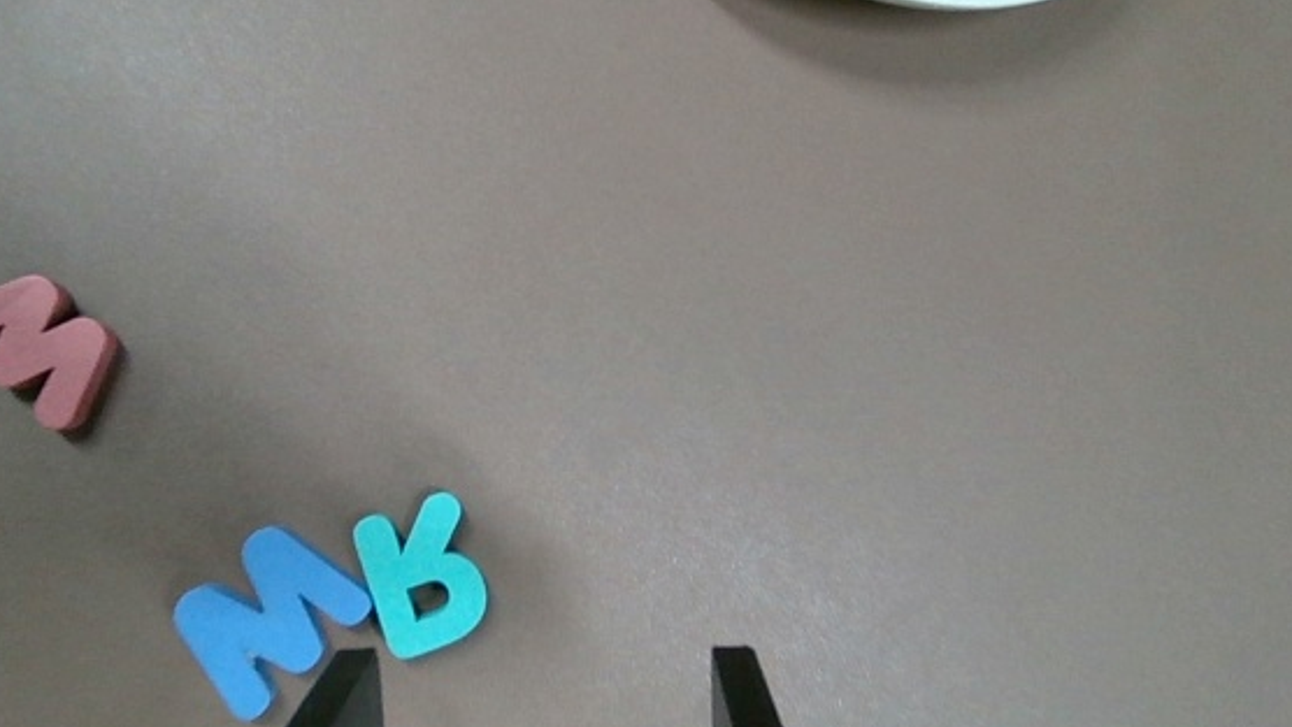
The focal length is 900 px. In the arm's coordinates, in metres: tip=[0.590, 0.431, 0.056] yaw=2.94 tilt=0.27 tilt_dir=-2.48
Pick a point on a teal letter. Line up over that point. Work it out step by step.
Teal letter: at (424, 577)
Where the gripper would land: (515, 620)
Offset right in the image ≈ -0.022 m
Offset up in the image ≈ 0.013 m
Image right, in the arm's axes = (cos(yaw), sin(yaw)) = (cos(2.94), sin(2.94)) = (-0.980, 0.200)
Image up, in the arm's axes = (-sin(yaw), cos(yaw)) = (-0.200, -0.980)
Move = offset right · image right + offset up · image up = -0.022 · (-0.980, 0.200) + 0.013 · (-0.200, -0.980) = (0.019, -0.017) m
New position = tip + move = (0.590, 0.431) + (0.019, -0.017) = (0.609, 0.414) m
Length of the move = √(0.019² + (-0.017)²) = 0.025 m
Lined up already (within 0.02 m)? 0.025 ≥ 0.02, so no
